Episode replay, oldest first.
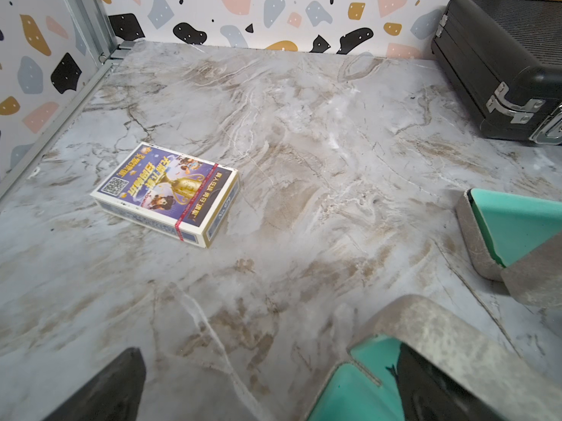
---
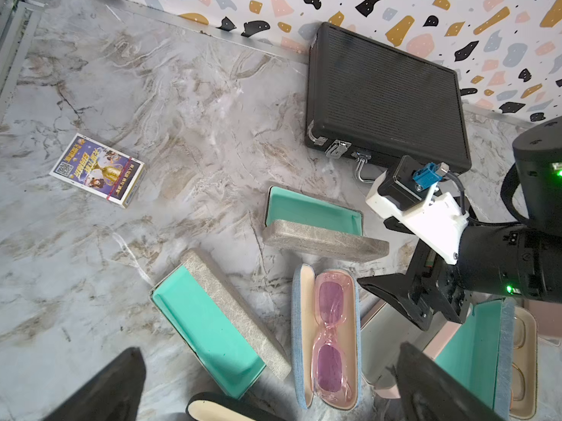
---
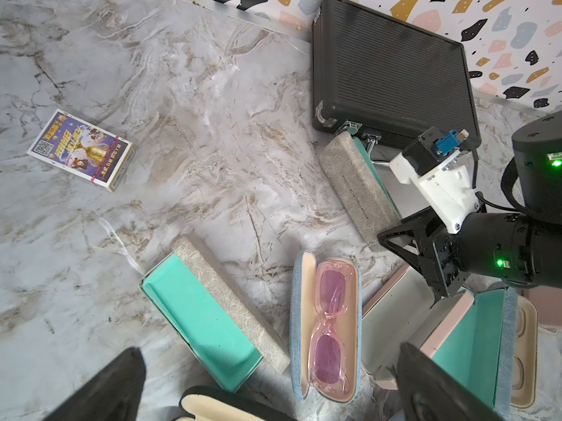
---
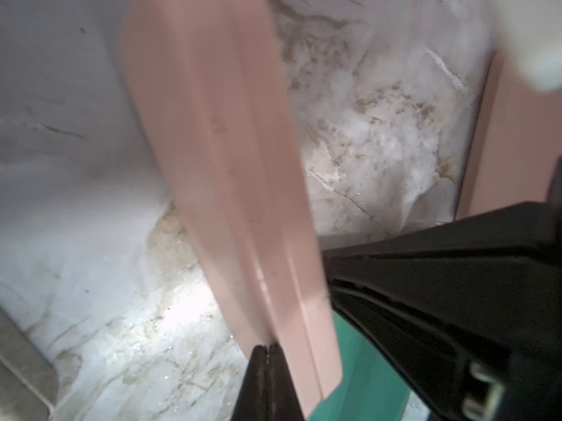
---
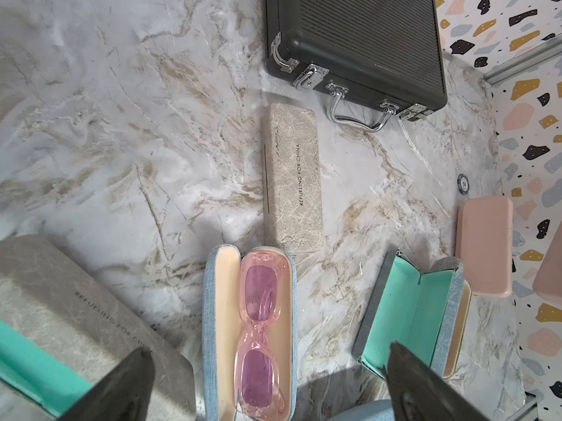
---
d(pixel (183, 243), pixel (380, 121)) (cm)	33
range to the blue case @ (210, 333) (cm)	21
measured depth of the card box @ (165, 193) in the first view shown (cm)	18
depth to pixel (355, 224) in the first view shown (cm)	20
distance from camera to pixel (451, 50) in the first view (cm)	33
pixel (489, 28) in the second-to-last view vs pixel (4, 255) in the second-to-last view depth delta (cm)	12
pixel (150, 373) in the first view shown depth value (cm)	13
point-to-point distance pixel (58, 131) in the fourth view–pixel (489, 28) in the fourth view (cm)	29
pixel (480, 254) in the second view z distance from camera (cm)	22
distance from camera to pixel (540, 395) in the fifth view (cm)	59
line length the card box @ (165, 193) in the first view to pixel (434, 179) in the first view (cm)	23
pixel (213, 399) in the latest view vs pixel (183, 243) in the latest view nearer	pixel (213, 399) in the latest view
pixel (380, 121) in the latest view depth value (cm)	40
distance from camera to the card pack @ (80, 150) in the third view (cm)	29
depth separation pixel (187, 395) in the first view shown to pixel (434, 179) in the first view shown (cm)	11
